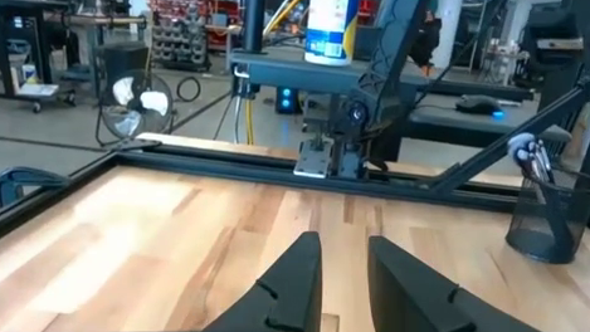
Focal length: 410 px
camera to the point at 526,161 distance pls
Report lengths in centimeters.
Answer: 48 cm
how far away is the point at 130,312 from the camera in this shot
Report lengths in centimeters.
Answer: 35 cm
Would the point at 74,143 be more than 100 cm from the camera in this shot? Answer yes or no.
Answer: Yes
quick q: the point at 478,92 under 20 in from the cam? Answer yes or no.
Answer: No
